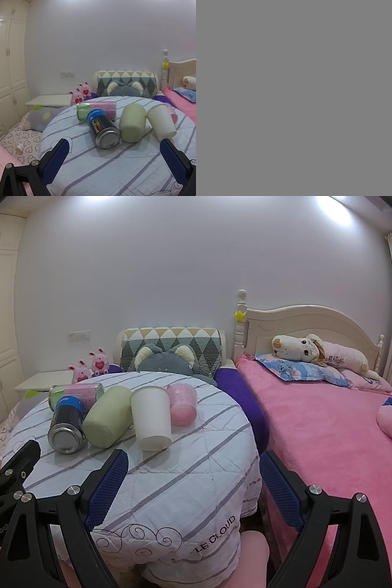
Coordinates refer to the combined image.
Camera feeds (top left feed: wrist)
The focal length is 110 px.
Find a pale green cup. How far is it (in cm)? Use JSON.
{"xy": [132, 126], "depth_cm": 25.2}
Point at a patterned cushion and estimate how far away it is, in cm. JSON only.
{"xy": [127, 83], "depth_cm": 114.3}
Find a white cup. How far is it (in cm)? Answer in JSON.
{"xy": [161, 122], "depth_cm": 27.0}
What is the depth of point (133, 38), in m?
1.091
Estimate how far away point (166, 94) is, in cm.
115.3
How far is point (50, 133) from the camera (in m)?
0.298
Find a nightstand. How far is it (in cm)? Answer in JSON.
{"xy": [49, 101], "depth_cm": 128.3}
